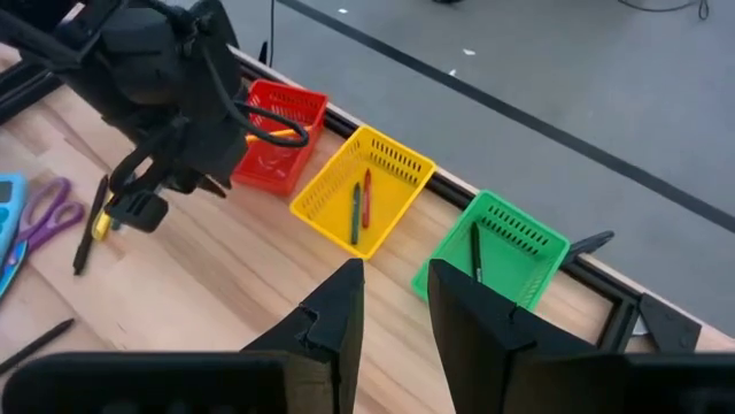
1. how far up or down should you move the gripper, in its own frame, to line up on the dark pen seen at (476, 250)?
Down: 15.2 centimeters.
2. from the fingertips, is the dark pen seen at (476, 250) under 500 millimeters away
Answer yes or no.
Yes.
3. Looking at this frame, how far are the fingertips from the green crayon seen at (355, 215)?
37.5 centimeters.
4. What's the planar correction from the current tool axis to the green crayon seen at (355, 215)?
Left: 2.3 centimeters; down: 12.2 centimeters.
